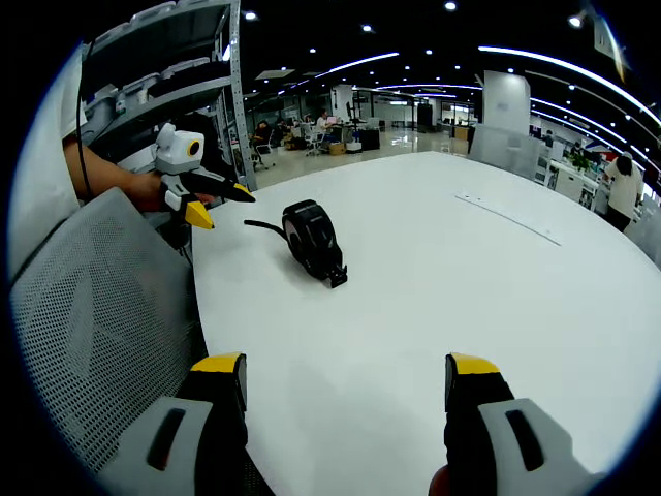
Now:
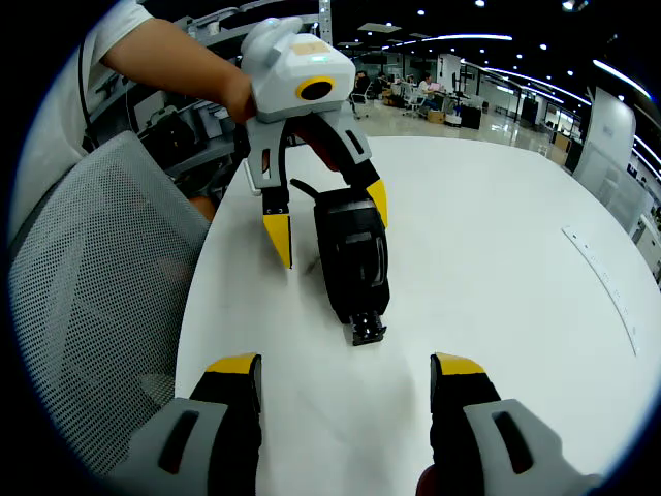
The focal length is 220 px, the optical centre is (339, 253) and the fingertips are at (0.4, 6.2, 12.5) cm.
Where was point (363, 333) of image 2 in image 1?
[333, 277]
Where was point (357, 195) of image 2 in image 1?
[307, 202]
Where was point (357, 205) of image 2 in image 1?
[309, 206]
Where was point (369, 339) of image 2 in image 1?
[339, 280]
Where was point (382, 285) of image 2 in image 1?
[335, 247]
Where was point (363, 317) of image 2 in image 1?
[330, 267]
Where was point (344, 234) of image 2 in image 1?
[307, 219]
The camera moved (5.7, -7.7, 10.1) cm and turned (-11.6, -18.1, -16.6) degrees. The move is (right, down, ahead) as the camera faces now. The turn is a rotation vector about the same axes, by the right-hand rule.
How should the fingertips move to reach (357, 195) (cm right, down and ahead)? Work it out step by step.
Same point in image 1: (307, 202)
Lens distortion: small
With the camera's turn undone = (307, 202) rotated by (11.6, 18.1, 16.6) degrees = (401, 154)
Shift in x = 401 − 357 = 44 px
Pixels from centre = 401 − 339 = 62 px
Depth = (focal length × move right − pixels from centre × move ahead) / shift = (220 × 5.7 − 62 × 10.1) / 44 = (1254 − 626.2) / 44 = 627.8 / 44 = 14.3 cm
Right of the camera ≈ 1.2 cm
Down from the camera ≈ -3.9 cm
From the fingertips = (right, down, depth) − fingertips = (1.2, -3.9, 14.3) − (0.4, 6.2, 12.5) = (0.8, -10.1, 1.8) cm
Would the fingertips close on that exact spot? no
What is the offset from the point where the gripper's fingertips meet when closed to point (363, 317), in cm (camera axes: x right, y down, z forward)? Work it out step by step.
Same point in image 1: (330, 267)
Lens distortion: small
With the camera's turn undone = (330, 267) rotated by (11.6, 18.1, 16.6) degrees = (403, 229)
Shift in y = 229 − 317 = -88 px
Pixels from centre = 229 − 253 = -24 px
Depth = (focal length × move down − pixels from centre × move ahead) / shift = (220 × (-7.7) − (-24) × 10.1) / (-88) = (-1694 − (-242.4)) / (-88) = -1451.6 / (-88) = 16.5 cm
Right of the camera ≈ 1.9 cm
Down from the camera ≈ 5.0 cm
From the fingertips = (right, down, depth) − fingertips = (1.9, 5.0, 16.5) − (0.4, 6.2, 12.5) = (1.5, -1.2, 4.0) cm
Would the fingertips close on that exact spot? no
